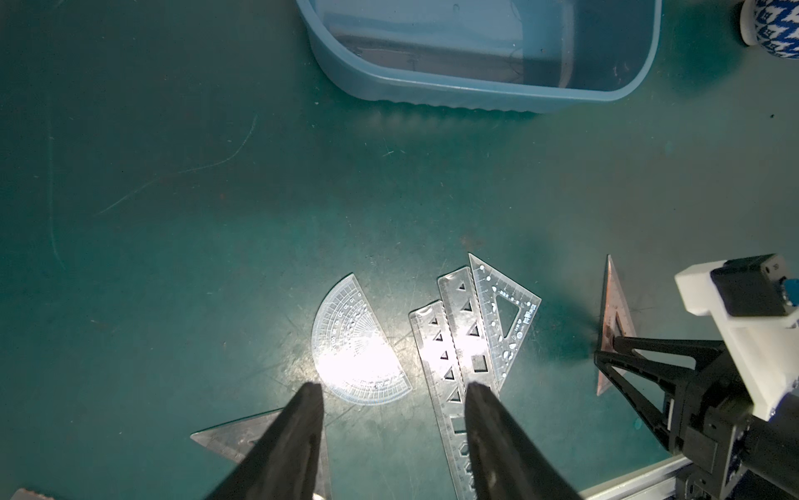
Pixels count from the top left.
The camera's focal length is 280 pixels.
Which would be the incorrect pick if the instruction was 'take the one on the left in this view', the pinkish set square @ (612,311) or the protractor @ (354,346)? The pinkish set square.
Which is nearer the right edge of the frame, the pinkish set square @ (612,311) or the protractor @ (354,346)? The pinkish set square.
